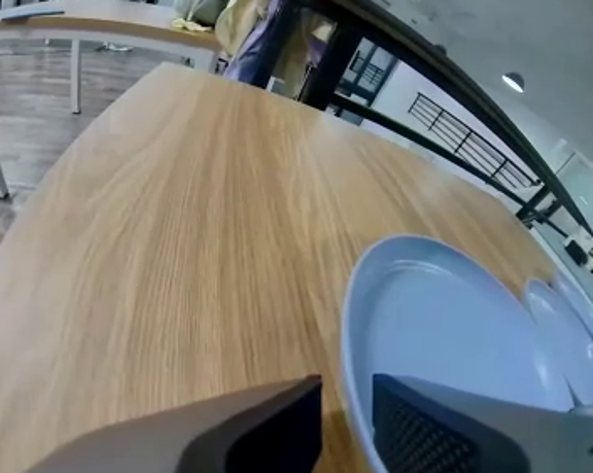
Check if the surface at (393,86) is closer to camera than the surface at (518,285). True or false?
False

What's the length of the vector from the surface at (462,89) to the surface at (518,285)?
0.59 m

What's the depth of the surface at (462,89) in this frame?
0.58 m

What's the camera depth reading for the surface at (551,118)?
3.33 m

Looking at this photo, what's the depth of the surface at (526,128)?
3.95 m

